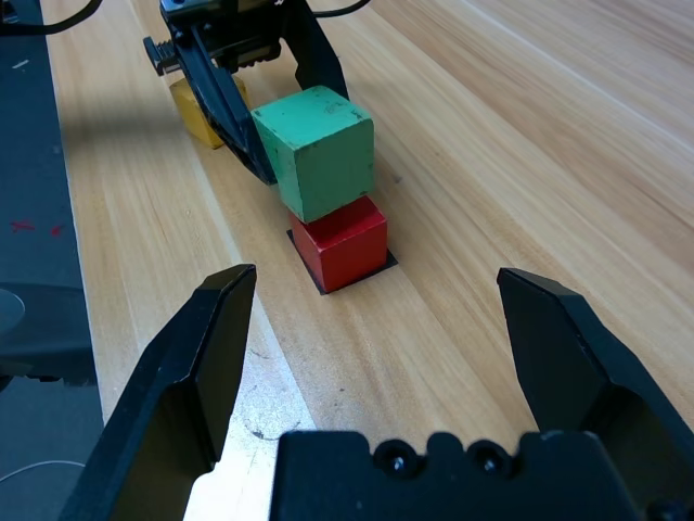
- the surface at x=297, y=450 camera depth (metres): 0.061
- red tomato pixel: not in the image
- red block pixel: x=345, y=241
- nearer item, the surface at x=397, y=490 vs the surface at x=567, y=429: surface at x=397, y=490
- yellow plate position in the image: not in frame
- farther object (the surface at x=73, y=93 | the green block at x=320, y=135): surface at x=73, y=93
